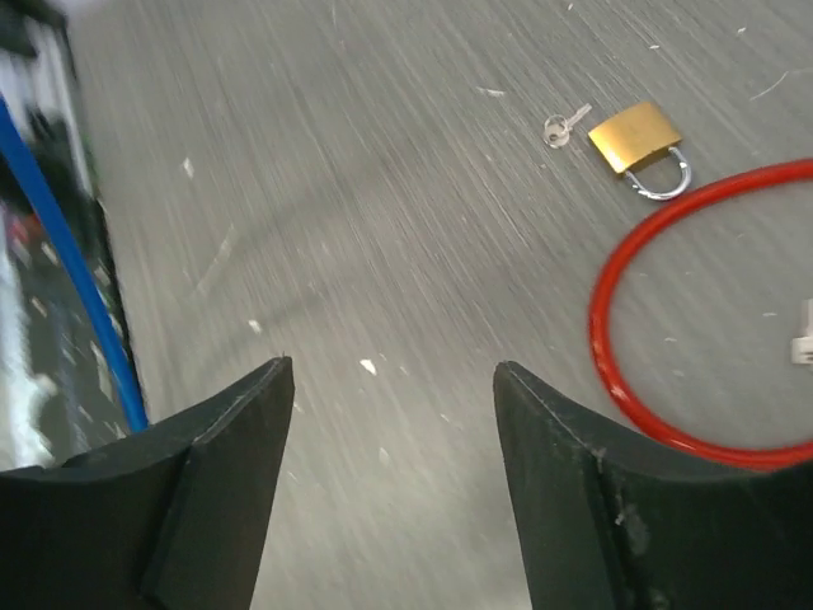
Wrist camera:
Q: What is the length of the brass padlock at (633, 139) at its widest or tallest, whichever is longer? (Unit: metres) A rough figure will do. Just the number.
A: 0.07
Q: Looking at the brass padlock at (633, 139), how wide is it? (Unit: metres) A rough figure will do. Just the number.
A: 0.05
Q: I'd like the distance from the camera to the brass padlock at (633, 139). (Unit: metres) A rough figure will do. Just the number.
A: 0.34
